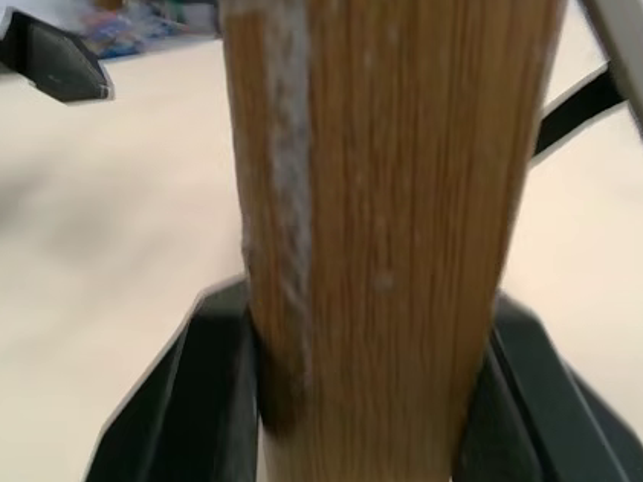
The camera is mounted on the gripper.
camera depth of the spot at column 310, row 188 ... 6.1 cm
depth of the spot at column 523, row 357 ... 6.7 cm
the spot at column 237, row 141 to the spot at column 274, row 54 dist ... 1.0 cm
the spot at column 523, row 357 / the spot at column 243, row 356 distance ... 3.1 cm
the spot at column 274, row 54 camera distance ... 5.7 cm
